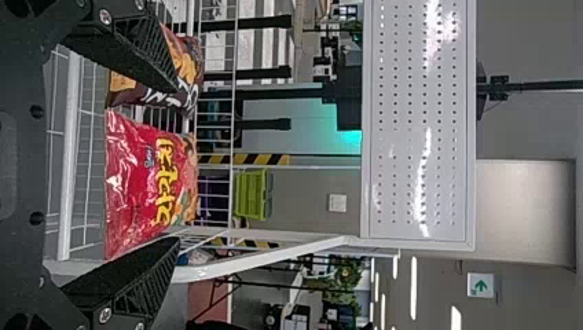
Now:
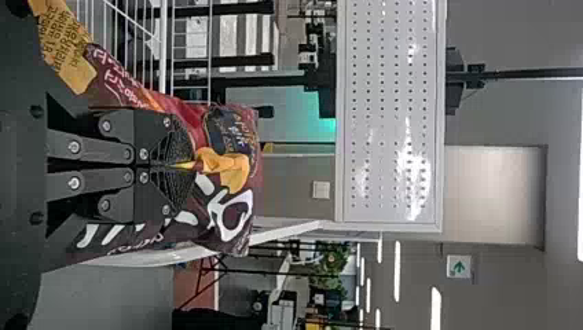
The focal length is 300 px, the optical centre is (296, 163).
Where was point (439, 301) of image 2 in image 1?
[459, 321]
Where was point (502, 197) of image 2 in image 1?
[527, 213]
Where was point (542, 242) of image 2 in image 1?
[573, 263]
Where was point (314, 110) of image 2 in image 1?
[331, 122]
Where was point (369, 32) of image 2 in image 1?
[396, 43]
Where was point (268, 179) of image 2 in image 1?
[284, 191]
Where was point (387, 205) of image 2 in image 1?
[415, 221]
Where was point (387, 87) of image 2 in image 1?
[414, 99]
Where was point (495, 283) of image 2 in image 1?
[521, 305]
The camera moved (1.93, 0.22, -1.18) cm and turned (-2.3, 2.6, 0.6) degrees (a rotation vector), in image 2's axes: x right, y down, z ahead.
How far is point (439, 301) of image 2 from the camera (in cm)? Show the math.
In image 1: (459, 321)
Lens distortion: small
With the camera's turn undone = (459, 321) rotated by (2.3, -2.6, -0.6) degrees = (440, 301)
Disparity in x = 440 - 439 = 1 px, too small to triangulate
Depth by eye ≈ 302.4 cm
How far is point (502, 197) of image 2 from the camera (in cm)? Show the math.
In image 1: (527, 213)
Lens distortion: small
With the camera's turn undone = (527, 213) rotated by (2.3, -2.6, -0.6) degrees = (505, 197)
Disparity in x = 505 - 502 = 3 px, too small to triangulate
Depth by eye ≈ 207.2 cm
